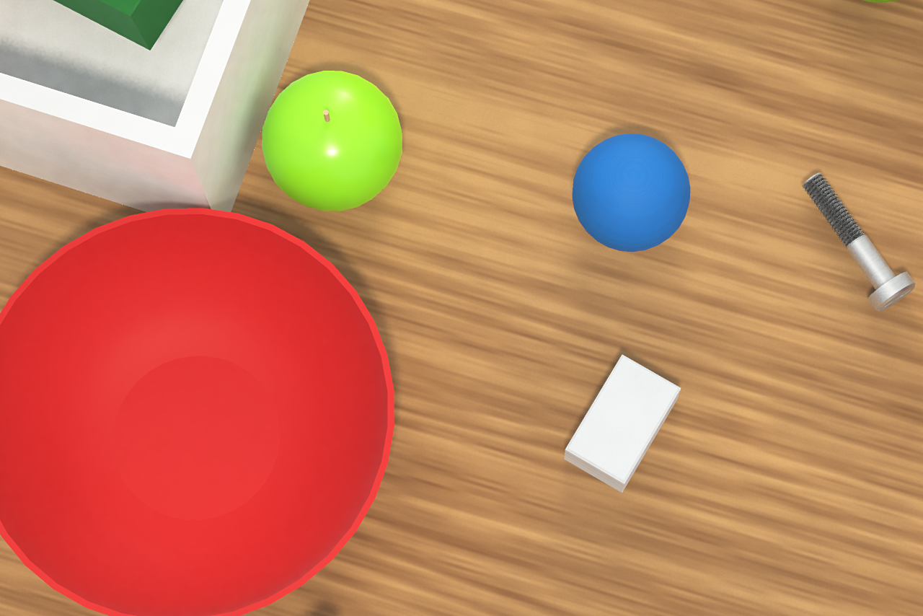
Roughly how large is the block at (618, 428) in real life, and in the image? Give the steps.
True size ~ 5.7 cm
Opposite edges: (591, 475), (652, 371)
Size in pixels = sqrt((652 - 591)**2 + (475 - 371)**2) = 121 px
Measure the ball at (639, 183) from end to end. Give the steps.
True size ~ 5.6 cm
Opposite edges: (589, 234), (673, 150)
Size in pixels = sqrt((673 - 589)**2 + (234 - 150)**2) = 119 px
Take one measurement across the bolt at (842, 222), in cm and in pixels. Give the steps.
True size ~ 7.4 cm
Opposite edges: (810, 177), (898, 300)
Size in pixels = sqrt((898 - 810)**2 + (300 - 177)**2) = 151 px
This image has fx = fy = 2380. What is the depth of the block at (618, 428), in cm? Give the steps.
Distance = focal length * true size / size in pixels = 2380 * 5.7 / 121 = 112.1 cm
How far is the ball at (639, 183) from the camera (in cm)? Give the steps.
Distance = focal length * true size / size in pixels = 2380 * 5.6 / 119 = 112.0 cm
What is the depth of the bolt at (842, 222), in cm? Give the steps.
Distance = focal length * true size / size in pixels = 2380 * 7.4 / 151 = 116.6 cm
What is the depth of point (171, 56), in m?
1.19
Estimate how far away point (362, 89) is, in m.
1.13
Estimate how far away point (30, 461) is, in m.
1.12
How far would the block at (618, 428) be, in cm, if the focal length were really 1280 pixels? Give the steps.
Distance = focal length * true size / size in pixels = 1280 * 5.7 / 121 = 60.3 cm
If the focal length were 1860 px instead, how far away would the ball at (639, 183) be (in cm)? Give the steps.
Distance = focal length * true size / size in pixels = 1860 * 5.6 / 119 = 87.5 cm
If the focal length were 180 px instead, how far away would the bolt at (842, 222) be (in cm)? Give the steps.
Distance = focal length * true size / size in pixels = 180 * 7.4 / 151 = 8.8 cm
